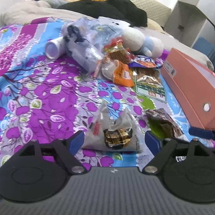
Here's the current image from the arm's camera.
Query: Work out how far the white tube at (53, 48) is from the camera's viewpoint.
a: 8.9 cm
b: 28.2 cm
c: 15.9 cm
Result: b
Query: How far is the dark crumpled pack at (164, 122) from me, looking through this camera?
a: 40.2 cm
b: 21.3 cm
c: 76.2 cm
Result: b
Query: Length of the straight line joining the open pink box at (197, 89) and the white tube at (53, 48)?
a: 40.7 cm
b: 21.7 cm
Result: a
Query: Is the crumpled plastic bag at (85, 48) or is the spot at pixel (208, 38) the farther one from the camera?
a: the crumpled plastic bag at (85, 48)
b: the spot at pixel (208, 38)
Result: b
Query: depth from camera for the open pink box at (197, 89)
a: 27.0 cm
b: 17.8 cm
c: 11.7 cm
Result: a
